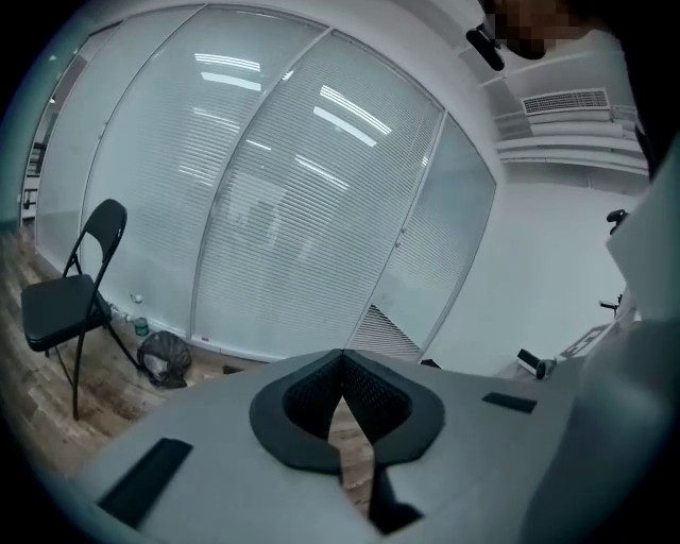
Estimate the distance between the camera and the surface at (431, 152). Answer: About 974 mm.
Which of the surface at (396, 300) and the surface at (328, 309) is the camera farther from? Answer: The surface at (396, 300).
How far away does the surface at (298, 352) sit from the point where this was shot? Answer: About 1104 mm.
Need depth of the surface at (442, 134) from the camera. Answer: About 965 mm.
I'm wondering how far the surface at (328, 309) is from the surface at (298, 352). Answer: About 419 mm.
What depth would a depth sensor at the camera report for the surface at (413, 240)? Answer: About 1142 mm.
